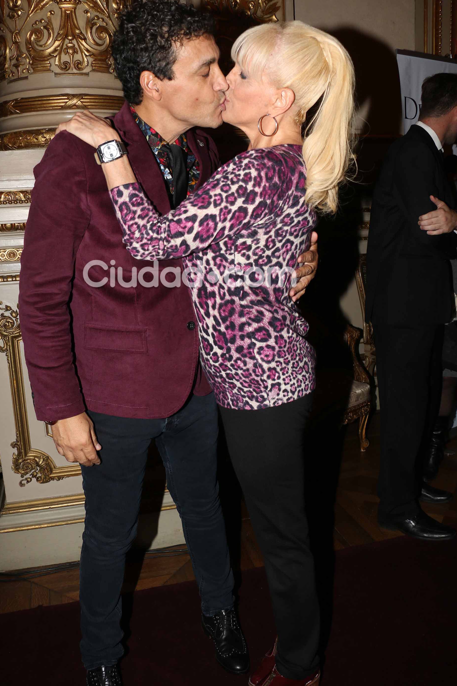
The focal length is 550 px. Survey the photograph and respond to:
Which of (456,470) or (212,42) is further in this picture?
(456,470)

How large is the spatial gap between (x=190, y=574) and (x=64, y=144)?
5.66ft

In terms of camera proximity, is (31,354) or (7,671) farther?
(7,671)

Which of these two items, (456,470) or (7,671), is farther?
(456,470)

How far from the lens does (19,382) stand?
7.30ft

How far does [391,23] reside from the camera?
3775 millimetres

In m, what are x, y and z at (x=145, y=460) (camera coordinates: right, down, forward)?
(-0.24, 0.33, 1.57)

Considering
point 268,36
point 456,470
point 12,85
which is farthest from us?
point 456,470

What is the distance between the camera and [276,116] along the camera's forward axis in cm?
128

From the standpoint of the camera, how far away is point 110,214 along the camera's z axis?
4.40 feet

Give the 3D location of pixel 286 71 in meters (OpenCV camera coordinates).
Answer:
(0.13, -0.61, 1.23)

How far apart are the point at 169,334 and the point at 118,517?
53 centimetres

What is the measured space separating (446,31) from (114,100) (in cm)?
288

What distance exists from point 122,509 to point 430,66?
3.06 meters

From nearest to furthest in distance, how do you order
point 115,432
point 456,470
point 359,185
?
point 115,432 → point 456,470 → point 359,185

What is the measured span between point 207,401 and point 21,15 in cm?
169

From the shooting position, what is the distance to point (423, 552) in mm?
2314

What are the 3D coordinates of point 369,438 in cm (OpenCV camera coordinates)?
(90, 61, 353)

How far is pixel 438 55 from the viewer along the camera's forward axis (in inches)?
149

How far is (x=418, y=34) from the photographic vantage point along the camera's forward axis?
384 cm

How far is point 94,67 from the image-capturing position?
7.21ft

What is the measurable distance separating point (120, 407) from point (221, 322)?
379mm

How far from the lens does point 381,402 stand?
2.45 metres
